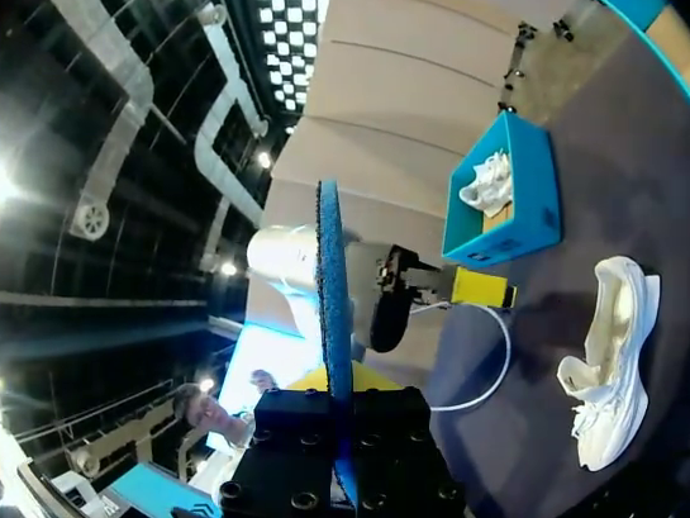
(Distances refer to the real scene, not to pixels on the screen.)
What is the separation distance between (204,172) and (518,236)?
18.133 feet

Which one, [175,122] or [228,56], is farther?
[228,56]

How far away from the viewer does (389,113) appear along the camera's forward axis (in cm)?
211.4

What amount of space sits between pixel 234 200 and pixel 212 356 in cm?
395.0

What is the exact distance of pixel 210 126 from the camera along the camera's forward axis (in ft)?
14.295

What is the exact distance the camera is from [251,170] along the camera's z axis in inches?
238.81

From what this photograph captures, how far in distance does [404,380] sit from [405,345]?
1.104 ft

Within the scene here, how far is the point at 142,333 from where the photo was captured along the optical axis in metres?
3.922

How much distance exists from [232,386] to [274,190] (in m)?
1.492

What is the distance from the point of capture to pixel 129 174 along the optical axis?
309.3cm

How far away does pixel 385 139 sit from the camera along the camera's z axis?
216.2cm

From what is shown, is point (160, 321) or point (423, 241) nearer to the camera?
point (423, 241)

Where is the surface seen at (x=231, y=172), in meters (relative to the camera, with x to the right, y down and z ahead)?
(-2.597, -1.979, 5.491)

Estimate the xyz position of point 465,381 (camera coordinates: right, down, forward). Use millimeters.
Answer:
(355, 360, 669)

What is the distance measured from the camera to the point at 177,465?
395.4 cm

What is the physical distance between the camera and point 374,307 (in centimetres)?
25.3

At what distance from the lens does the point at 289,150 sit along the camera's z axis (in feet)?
6.638

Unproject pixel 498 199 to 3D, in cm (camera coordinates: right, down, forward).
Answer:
(42.6, -16.7, 64.3)

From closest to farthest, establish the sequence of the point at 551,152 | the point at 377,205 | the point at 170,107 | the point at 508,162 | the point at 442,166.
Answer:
the point at 551,152 → the point at 508,162 → the point at 377,205 → the point at 442,166 → the point at 170,107

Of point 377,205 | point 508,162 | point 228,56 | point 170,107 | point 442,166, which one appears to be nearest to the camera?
point 508,162

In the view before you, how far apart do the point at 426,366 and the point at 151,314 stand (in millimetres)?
4940

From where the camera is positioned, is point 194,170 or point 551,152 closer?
point 551,152

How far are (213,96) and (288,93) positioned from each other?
5.502 ft
